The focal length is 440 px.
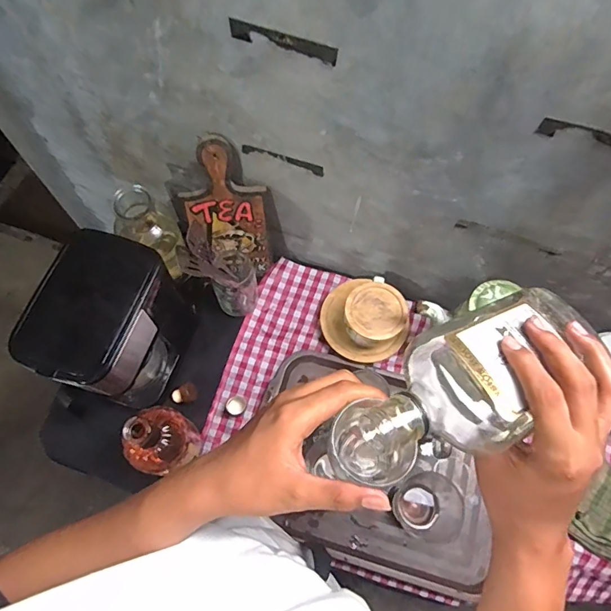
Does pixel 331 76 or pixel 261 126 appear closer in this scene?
pixel 331 76

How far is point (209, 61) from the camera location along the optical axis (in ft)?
1.761

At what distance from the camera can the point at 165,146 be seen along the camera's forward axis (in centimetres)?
71.9

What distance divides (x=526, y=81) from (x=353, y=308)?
39.2 centimetres

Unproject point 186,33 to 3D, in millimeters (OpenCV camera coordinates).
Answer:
(-137, -311, 512)

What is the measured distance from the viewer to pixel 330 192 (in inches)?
27.01

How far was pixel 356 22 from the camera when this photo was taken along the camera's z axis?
44.1 centimetres

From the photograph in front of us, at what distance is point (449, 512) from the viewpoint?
686mm

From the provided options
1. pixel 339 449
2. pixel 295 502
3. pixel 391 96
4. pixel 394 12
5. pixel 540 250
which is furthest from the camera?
pixel 540 250

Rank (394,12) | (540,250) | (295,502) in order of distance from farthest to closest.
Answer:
(540,250)
(394,12)
(295,502)

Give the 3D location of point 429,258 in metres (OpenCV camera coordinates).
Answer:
(0.212, -0.080, 0.766)

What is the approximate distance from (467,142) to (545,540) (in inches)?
16.24

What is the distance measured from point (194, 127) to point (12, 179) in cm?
198.7

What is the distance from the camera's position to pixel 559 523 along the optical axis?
289mm

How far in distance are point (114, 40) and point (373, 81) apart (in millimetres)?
341

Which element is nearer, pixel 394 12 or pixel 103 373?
pixel 394 12

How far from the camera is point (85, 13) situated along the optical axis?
1.789 feet

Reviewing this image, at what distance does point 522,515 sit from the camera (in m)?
0.296

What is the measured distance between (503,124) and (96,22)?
503mm

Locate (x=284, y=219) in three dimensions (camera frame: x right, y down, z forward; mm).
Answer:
(-39, -152, 792)

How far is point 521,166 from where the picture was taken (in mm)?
524

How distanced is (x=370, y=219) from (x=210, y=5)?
36.5 centimetres

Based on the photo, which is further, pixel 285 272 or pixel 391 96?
pixel 285 272
